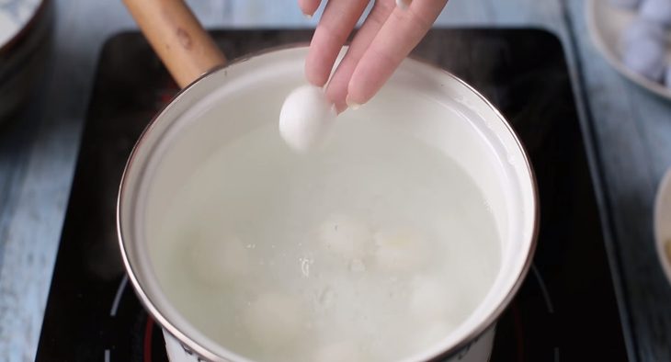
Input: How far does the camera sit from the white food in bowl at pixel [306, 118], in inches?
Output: 17.5
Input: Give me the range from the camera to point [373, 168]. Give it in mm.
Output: 504
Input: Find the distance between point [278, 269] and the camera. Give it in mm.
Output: 468
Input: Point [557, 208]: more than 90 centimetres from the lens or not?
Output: nope
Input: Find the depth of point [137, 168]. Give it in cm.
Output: 42.9
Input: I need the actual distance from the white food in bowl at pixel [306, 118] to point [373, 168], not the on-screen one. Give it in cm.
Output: 6.9
